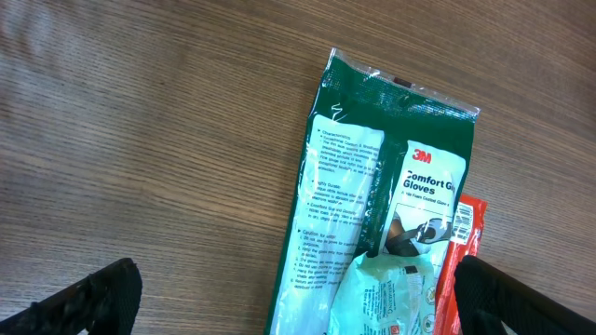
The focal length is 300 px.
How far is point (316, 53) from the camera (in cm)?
21.2
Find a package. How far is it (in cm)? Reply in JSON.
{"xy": [389, 136], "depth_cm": 21.2}
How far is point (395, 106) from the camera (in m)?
0.217
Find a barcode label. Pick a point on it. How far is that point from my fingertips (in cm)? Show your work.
Where the fingertips would meet: at (297, 275), depth ≈ 9.5 cm
Barcode label: at (464, 213), depth ≈ 23.8 cm
Forward = object depth − fingertip depth = 23.8 − 9.5 = 14.3 cm
Right of the fingertips ≈ 13.1 cm
Down from the fingertips ≈ 0.2 cm
Distance = √(forward² + right² + down²) = √(14.3² + 13.1² + 0.2²) = 19.4 cm
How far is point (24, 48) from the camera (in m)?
0.167
